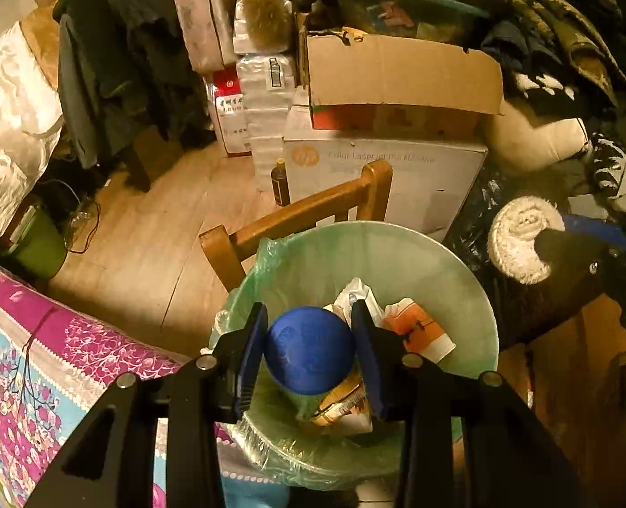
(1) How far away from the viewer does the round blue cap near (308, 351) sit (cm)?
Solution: 10.5
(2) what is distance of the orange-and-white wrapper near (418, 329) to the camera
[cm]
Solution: 28.9
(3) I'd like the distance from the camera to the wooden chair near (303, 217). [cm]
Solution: 31.6
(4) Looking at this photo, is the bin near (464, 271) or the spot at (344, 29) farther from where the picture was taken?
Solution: spot at (344, 29)
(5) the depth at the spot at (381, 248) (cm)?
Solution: 30.4
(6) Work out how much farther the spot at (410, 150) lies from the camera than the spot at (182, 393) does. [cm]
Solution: 49.4
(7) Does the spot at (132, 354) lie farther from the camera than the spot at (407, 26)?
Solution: No.
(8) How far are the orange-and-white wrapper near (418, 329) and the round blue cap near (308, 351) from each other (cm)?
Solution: 22.5
